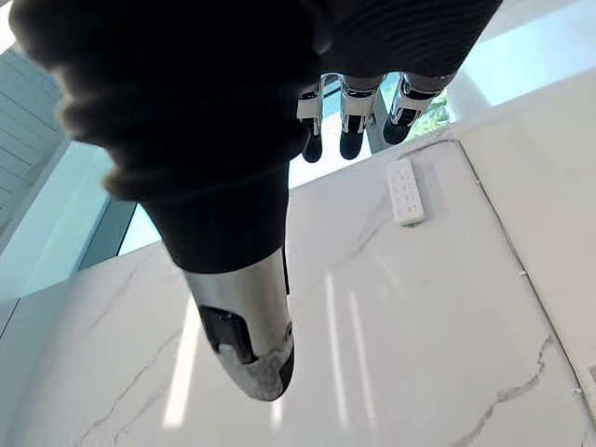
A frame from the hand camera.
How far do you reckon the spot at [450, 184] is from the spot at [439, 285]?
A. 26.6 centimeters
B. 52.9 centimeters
A. 26.6 centimeters
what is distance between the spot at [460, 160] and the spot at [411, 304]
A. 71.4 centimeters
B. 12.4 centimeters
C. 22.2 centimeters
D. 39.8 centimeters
D. 39.8 centimeters
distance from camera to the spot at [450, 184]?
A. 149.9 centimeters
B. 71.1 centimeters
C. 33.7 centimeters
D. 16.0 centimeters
B. 71.1 centimeters
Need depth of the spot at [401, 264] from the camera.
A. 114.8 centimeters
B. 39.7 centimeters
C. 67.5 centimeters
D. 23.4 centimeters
C. 67.5 centimeters
